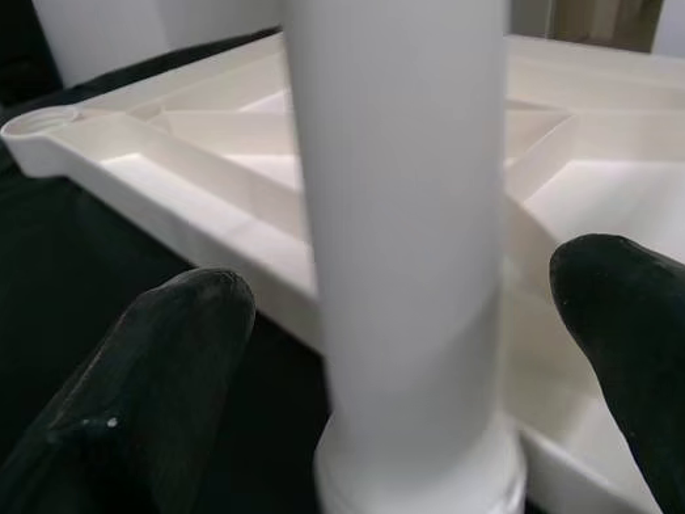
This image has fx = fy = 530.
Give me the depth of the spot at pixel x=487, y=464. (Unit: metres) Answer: Close to 0.111 m.
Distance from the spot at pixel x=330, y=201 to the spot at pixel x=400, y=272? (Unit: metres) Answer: Estimated: 0.017 m.
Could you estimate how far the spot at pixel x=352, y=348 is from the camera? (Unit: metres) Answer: Roughly 0.096 m.
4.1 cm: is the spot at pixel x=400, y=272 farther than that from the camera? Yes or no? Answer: yes
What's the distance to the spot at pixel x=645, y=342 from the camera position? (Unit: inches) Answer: About 2.9 in from the camera.
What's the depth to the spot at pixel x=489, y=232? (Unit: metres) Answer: The depth is 0.096 m.
